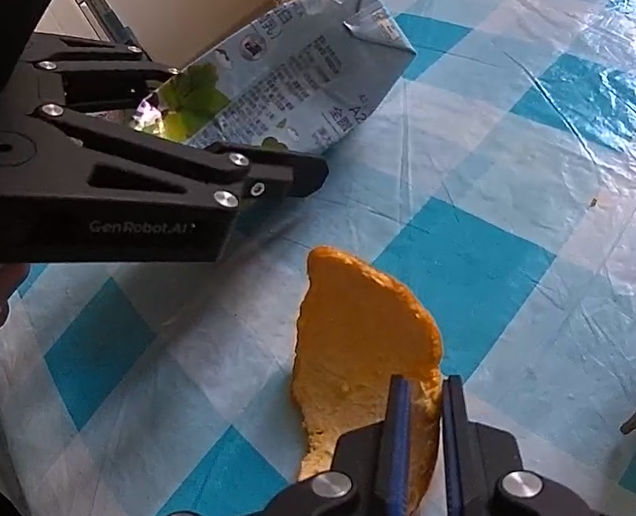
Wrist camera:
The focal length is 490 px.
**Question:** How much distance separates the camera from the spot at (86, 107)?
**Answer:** 16.5 cm or so.

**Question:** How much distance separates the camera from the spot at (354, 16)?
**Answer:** 17.4 cm or so.

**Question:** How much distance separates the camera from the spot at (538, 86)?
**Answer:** 19.5 cm or so.

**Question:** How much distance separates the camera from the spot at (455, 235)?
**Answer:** 16.6 cm or so.

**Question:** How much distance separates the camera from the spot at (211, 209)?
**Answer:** 12.0 cm or so.

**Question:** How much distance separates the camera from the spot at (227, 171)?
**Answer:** 14.0 cm or so.

